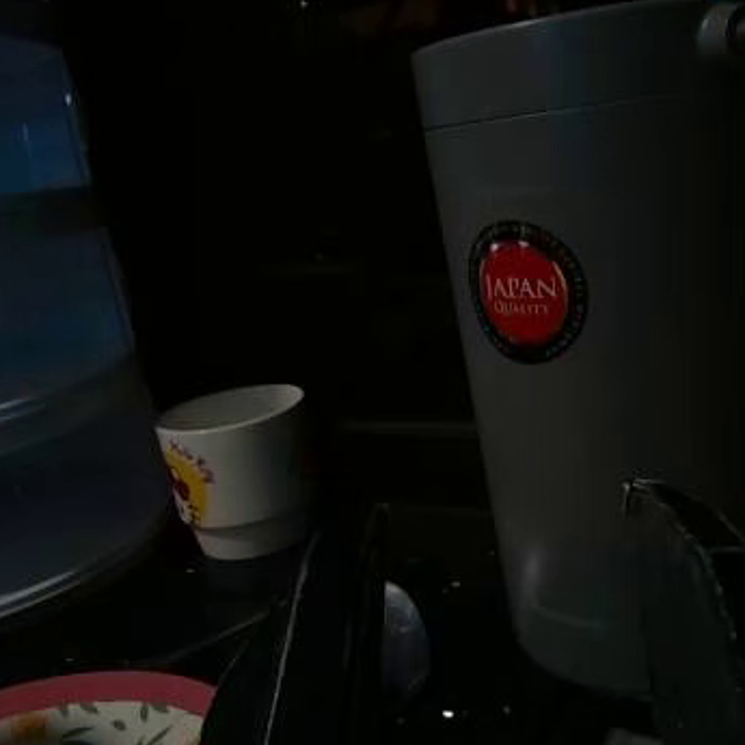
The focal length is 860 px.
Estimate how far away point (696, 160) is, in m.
0.265
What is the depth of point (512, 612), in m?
0.358
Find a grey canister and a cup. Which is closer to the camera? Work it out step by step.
Grey canister: at (603, 156), depth ~ 26.5 cm
Cup: at (229, 443), depth ~ 45.1 cm
Comparison: 26.5 < 45.1
Closer to the camera: grey canister
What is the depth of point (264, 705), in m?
0.071
